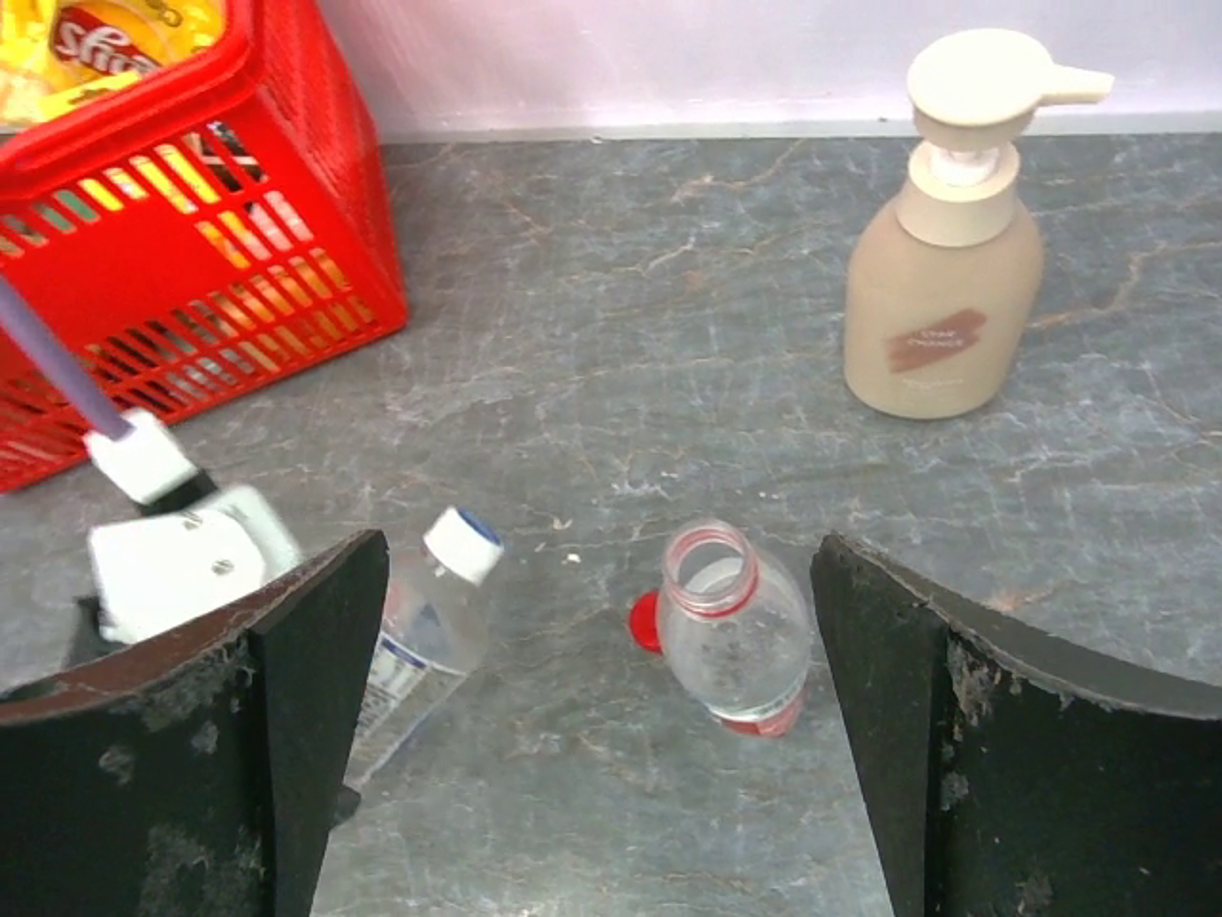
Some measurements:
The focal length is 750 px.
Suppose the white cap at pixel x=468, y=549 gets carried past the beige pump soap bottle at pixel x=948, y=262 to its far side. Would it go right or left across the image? right
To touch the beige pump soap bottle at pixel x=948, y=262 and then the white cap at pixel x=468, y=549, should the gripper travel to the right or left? left
